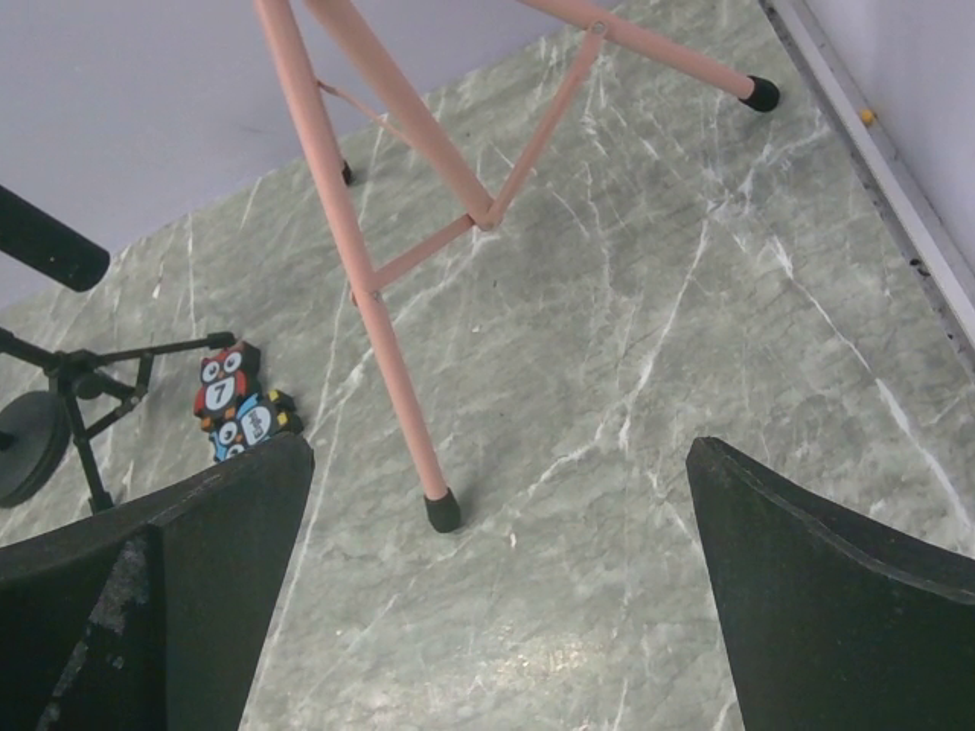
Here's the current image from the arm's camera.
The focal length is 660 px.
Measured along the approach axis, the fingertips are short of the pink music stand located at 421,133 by 264 mm.
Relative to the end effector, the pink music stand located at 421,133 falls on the left.
